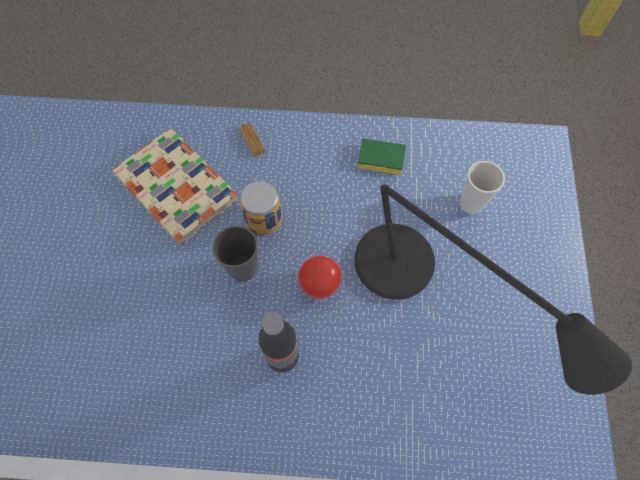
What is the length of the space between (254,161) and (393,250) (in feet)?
1.193

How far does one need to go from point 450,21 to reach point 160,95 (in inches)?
53.26

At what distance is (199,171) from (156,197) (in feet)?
0.334

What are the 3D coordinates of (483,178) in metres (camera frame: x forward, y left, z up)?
(1.077, -0.324, 0.122)

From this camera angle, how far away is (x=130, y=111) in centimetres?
121.6

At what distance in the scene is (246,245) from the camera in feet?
3.379

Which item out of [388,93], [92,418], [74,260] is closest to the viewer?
[92,418]

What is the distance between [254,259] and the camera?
0.971 meters

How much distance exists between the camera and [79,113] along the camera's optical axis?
1214 millimetres

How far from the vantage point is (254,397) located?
964mm

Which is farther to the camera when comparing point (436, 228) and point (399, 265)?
point (399, 265)

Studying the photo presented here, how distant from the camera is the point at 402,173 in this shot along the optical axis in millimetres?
1151

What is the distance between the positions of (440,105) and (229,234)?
1585mm

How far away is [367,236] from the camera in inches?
42.19

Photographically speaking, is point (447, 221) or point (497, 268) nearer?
point (497, 268)

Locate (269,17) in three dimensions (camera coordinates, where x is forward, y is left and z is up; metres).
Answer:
(2.514, 0.233, 1.029)

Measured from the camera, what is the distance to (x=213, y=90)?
7.688ft
